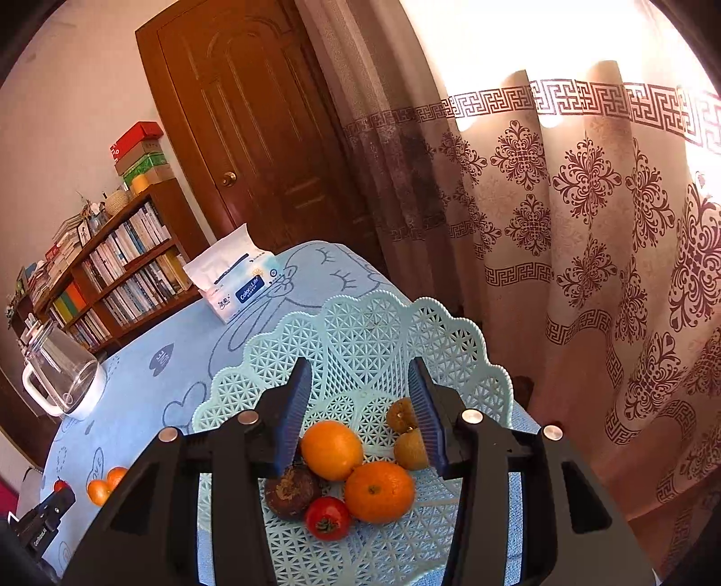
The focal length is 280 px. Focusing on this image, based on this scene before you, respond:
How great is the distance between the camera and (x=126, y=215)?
910 mm

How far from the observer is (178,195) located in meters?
1.06

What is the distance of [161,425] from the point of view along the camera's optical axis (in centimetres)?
24.4

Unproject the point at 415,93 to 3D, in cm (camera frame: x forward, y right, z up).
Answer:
(63.4, 16.7, 58.4)

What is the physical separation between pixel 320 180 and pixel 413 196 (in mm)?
552

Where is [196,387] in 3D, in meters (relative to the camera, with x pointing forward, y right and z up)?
(0.281, -0.194, -0.111)

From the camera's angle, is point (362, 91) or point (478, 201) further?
point (362, 91)

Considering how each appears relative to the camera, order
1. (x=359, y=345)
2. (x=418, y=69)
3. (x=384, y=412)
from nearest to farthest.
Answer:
(x=384, y=412) → (x=359, y=345) → (x=418, y=69)

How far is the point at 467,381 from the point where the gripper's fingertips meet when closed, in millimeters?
72

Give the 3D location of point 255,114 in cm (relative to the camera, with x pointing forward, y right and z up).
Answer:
(100.1, -46.4, 82.1)

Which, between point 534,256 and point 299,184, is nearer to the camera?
point 534,256

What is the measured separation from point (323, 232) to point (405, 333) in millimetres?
1198

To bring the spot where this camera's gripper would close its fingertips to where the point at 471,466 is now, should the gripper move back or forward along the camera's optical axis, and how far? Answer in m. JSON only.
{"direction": "back", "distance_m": 0.074}

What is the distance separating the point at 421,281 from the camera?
3.379 feet

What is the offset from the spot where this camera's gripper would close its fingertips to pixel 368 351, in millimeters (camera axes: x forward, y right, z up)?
(94, 8, -9)

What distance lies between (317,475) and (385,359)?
4.11 inches

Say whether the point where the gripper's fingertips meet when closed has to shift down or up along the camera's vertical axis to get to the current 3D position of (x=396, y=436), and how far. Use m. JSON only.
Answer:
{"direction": "down", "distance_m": 0.060}

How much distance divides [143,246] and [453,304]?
1.45 metres

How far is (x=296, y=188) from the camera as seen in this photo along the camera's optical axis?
47.69 inches

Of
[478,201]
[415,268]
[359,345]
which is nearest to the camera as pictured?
[359,345]

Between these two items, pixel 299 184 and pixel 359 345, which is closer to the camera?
pixel 359 345

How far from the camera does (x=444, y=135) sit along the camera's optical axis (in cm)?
68.8

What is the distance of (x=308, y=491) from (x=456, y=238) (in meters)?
0.87

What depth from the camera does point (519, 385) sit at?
2.242 feet

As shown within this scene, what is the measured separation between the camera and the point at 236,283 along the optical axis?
38.2 centimetres

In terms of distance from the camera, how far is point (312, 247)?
484mm

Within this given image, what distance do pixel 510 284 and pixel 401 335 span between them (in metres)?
0.52
